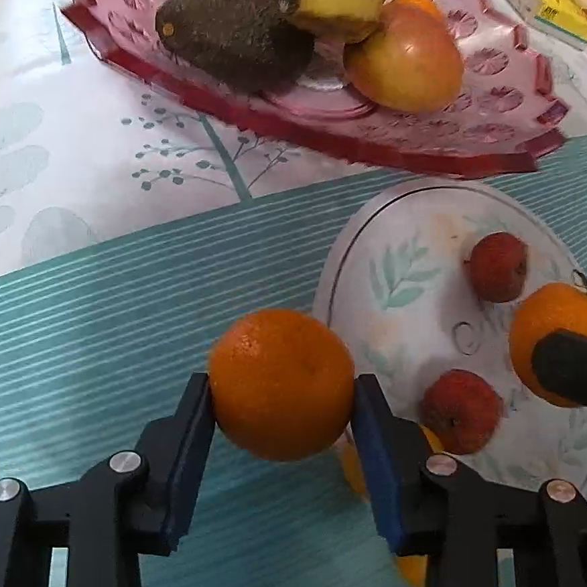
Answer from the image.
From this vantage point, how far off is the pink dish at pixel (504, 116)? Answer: 184 mm or so.
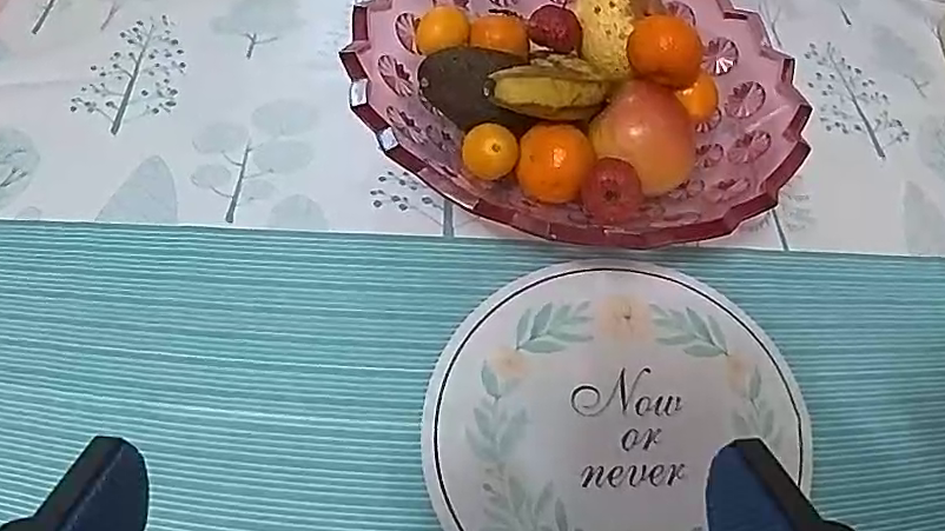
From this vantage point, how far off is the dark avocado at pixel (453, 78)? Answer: 410 mm or so.
